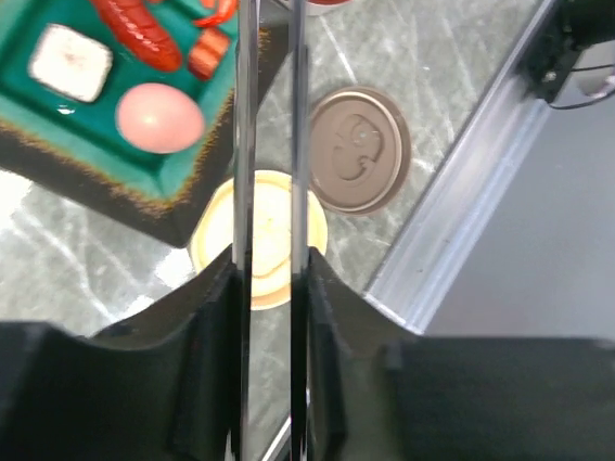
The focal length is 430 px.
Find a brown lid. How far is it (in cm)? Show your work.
Position in the image: (359, 132)
Opposite edges: (360, 87), (360, 214)
Size in pixels = 214 - 87 = 127 px
True size ≈ 11.7 cm
Distance = focal length · true size / size in pixels = 430 · 11.7 / 127 = 39.6 cm
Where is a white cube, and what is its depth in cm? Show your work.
Position in the image: (72, 64)
Opposite edges: (57, 91), (84, 35)
Size in pixels = √((84 - 57)² + (91 - 35)²) = 62 px
True size ≈ 3.9 cm
Distance = focal length · true size / size in pixels = 430 · 3.9 / 62 = 27.0 cm
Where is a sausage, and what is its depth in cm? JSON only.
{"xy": [120, 8], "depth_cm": 27.4}
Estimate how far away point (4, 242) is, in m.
0.293
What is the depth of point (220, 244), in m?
0.348
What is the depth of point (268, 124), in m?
0.362
